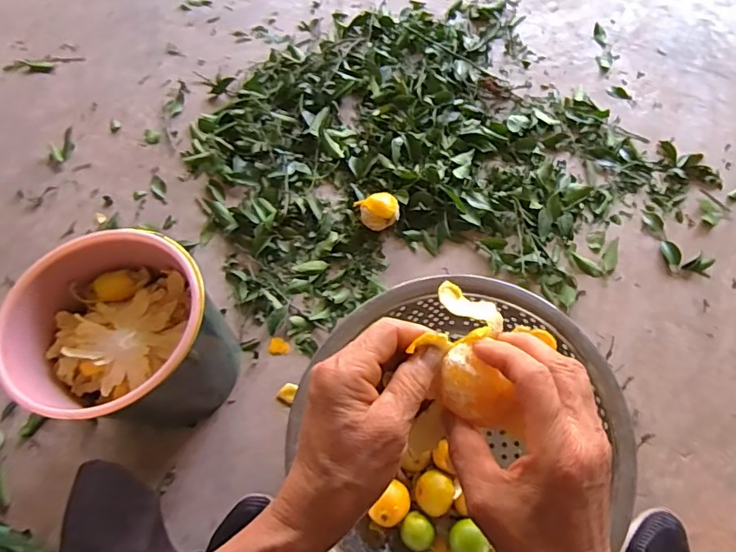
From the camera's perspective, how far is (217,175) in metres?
0.973

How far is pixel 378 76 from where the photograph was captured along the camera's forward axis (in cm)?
103.6

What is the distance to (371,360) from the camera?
0.286 m

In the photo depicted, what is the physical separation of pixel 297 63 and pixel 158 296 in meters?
0.605

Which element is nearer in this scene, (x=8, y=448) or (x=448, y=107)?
(x=8, y=448)

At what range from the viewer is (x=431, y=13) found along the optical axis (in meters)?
1.112

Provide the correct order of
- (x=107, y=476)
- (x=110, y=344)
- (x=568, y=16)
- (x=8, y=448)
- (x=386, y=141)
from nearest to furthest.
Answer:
(x=107, y=476) → (x=110, y=344) → (x=8, y=448) → (x=386, y=141) → (x=568, y=16)

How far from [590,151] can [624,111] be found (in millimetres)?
137

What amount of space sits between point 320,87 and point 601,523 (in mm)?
952

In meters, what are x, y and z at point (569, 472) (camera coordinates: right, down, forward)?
(0.096, 0.093, 0.237)

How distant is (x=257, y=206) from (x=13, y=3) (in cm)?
80.7

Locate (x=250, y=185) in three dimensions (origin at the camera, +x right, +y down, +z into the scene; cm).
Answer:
(-20.9, -16.7, 95.5)

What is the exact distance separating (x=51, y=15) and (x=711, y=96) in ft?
4.683

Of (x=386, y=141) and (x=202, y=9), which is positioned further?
(x=202, y=9)

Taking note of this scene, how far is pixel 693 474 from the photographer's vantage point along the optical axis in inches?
27.59

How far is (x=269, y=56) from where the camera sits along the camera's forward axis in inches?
43.28

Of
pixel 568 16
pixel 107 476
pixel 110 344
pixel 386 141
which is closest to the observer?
pixel 107 476

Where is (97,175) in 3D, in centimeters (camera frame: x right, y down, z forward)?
(-49.3, -18.8, 100.3)

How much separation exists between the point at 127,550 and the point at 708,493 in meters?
0.730

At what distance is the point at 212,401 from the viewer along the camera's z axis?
0.765m

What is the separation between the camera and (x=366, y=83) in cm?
102.8

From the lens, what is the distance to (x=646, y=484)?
69.4 cm

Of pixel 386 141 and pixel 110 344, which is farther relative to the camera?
pixel 386 141
